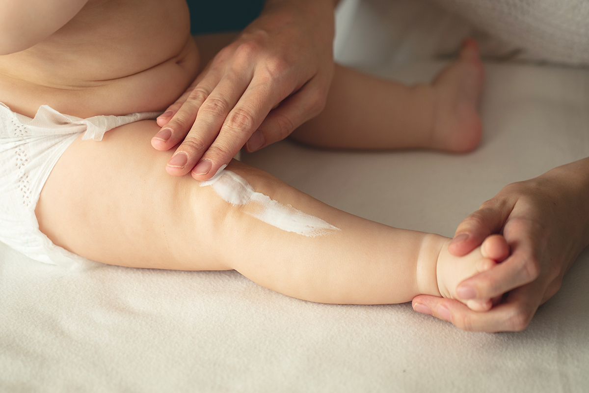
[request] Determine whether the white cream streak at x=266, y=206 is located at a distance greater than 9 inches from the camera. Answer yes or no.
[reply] Yes
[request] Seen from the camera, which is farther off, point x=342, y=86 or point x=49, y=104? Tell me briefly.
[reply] I'd go with point x=342, y=86.
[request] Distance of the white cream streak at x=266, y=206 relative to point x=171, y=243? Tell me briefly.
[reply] 2.7 inches
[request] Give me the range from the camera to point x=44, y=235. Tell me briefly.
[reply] Around 16.9 inches.
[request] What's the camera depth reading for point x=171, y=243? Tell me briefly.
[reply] 16.5 inches from the camera.
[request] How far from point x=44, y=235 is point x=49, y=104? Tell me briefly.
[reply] Approximately 3.5 inches.
